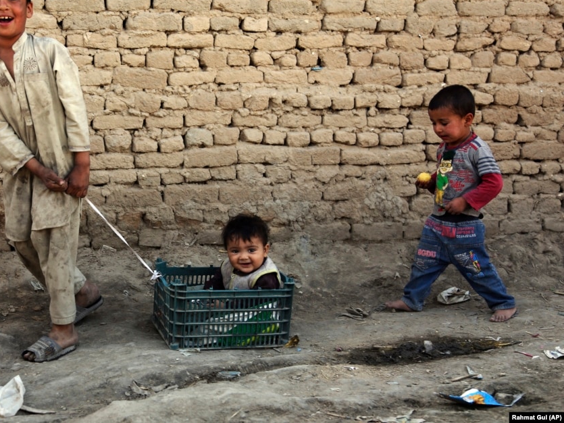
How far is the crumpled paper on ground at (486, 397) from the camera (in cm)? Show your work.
Edge pixels: (438, 394), (521, 398)
Real span ≈ 35.9 cm
Apparent span = sqrt((521 - 438)^2 + (398 - 394)^2) = 83 px
Focal length ≈ 750 px
Depth = focal length * real span / apparent span = 750 * 35.9 / 83 = 324.4 cm
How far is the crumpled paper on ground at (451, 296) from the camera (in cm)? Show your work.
Edge pixels: (436, 299), (469, 292)
Real span ≈ 21.9 cm
Apparent span = sqrt((469 - 436)^2 + (299 - 292)^2) = 34 px
Depth = focal length * real span / apparent span = 750 * 21.9 / 34 = 483.1 cm
